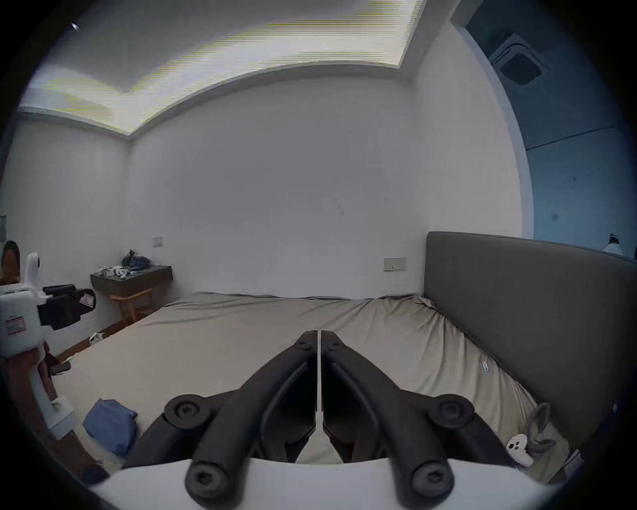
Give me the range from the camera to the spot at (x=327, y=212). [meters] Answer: Approx. 1.31 m
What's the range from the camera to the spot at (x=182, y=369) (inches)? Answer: Approx. 22 in
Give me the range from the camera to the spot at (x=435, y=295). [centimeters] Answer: Approx. 110 cm
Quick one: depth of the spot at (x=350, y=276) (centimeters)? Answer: Approx. 136 cm
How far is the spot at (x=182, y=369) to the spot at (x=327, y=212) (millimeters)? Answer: Approx. 1251 mm
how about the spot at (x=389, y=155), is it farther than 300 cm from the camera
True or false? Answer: False
